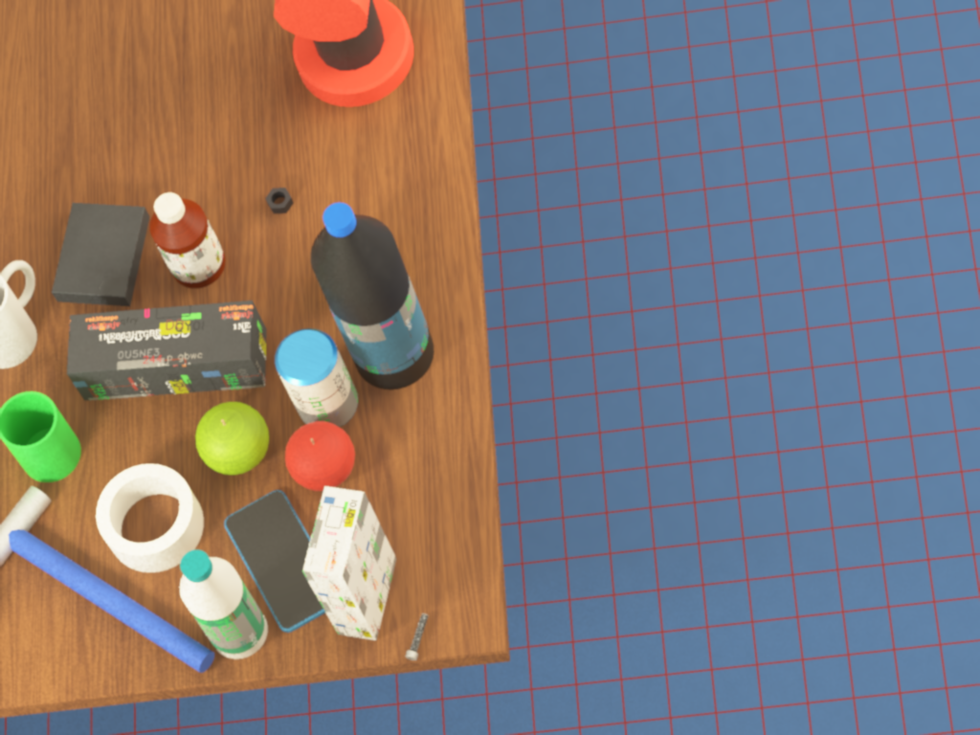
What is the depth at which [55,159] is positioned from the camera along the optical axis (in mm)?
3226

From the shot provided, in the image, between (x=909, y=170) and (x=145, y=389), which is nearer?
(x=145, y=389)

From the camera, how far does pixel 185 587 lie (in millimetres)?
2803

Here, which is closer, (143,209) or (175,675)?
(175,675)

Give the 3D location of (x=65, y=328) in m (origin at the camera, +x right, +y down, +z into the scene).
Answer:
(-0.469, -0.043, 3.128)

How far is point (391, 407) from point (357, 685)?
29.05 inches

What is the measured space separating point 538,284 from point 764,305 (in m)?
0.311

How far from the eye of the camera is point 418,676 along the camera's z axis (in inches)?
143.93

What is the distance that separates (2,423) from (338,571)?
0.461 m

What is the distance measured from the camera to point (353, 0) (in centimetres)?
301.5

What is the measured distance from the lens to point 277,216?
3150 millimetres

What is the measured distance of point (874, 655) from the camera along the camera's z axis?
357.8cm

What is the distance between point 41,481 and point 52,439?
8.9cm

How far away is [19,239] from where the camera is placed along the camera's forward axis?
3187 mm

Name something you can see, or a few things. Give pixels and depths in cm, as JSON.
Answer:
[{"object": "box", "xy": [167, 350], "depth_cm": 301.6}, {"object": "bolt", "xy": [417, 638], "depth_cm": 289.9}]

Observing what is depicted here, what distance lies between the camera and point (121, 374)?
3.027 metres

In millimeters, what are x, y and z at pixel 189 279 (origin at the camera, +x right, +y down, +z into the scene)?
(-330, -96, 3107)
